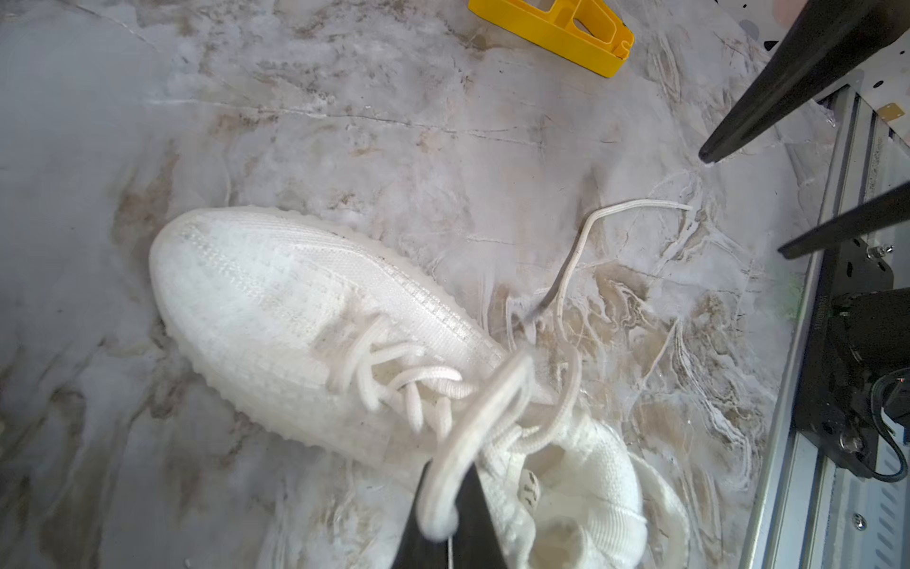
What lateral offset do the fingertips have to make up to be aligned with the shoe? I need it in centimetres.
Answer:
left 5.8cm
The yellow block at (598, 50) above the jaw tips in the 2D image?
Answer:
yes
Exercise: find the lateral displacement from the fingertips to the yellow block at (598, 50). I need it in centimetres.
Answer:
right 11.7cm
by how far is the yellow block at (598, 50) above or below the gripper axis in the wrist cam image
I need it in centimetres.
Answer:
up 13.6cm
